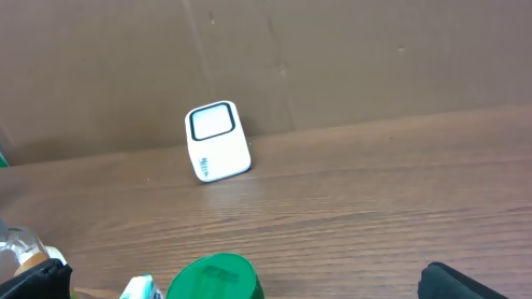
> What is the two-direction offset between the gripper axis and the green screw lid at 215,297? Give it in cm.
2.6 centimeters left, then 11.2 centimeters down
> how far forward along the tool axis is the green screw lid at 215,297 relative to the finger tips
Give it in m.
0.097 meters
